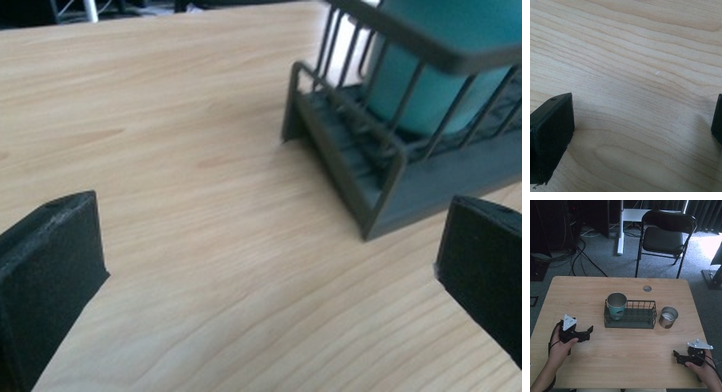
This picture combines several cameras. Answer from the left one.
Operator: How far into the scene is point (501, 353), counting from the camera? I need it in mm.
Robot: About 162 mm
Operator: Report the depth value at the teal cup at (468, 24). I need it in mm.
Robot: About 147 mm
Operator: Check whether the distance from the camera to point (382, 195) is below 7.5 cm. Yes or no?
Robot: No
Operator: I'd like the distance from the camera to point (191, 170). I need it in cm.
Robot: About 21.9 cm
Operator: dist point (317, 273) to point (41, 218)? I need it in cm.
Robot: About 13.6 cm
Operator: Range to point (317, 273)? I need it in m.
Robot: About 0.178 m
